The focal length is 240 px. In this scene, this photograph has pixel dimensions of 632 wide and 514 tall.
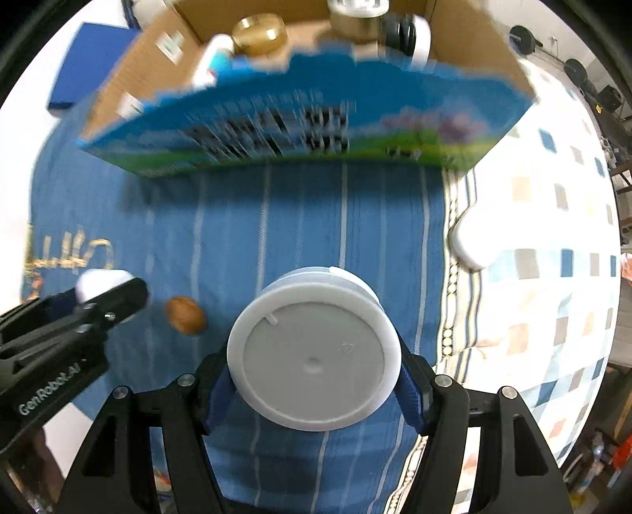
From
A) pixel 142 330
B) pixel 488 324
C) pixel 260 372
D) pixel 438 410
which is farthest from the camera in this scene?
pixel 142 330

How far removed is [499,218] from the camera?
0.484 ft

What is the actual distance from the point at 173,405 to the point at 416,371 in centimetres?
8.2

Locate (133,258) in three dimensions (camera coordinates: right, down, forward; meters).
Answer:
(-0.183, -0.010, 0.197)

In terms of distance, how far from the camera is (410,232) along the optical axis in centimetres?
16.3

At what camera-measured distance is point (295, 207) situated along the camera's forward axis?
0.18 metres

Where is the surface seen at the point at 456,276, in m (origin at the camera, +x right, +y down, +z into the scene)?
(0.108, 0.007, 0.162)

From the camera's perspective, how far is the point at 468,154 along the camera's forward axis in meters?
0.15

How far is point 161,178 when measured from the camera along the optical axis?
0.20 meters

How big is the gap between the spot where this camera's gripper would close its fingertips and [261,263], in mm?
74

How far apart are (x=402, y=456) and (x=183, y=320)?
22.1 cm

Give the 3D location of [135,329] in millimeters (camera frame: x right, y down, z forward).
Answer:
(-183, 64, 196)

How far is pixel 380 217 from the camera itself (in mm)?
168

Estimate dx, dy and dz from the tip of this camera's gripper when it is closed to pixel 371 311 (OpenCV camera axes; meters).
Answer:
(0.017, -0.023, -0.056)

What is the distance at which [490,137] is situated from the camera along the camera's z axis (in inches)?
4.72

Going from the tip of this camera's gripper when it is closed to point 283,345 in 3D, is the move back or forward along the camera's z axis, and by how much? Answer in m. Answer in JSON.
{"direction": "back", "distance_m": 0.051}

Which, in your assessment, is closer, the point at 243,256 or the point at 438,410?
the point at 438,410

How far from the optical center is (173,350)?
0.19 meters

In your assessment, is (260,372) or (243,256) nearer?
(260,372)

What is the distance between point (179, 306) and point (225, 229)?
0.07 meters

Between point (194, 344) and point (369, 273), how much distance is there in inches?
6.12

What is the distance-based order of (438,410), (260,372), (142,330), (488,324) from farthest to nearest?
1. (142,330)
2. (488,324)
3. (260,372)
4. (438,410)

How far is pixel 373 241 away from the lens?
166 millimetres

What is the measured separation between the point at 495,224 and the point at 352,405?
0.546ft

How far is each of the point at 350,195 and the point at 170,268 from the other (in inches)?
6.48

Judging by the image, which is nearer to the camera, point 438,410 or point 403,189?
point 438,410

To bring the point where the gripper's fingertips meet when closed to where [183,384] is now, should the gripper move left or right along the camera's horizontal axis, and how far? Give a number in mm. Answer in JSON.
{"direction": "left", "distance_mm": 46}
